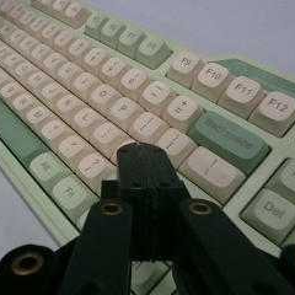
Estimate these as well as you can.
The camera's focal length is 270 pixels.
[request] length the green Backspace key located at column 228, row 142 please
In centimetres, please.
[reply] Measured end to end, the green Backspace key located at column 228, row 142 is approximately 3.7 cm.
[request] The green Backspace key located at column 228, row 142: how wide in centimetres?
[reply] The green Backspace key located at column 228, row 142 is approximately 1.8 cm in width.
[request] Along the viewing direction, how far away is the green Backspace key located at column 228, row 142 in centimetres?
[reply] The estimated depth of the green Backspace key located at column 228, row 142 from the camera is 13.0 cm.
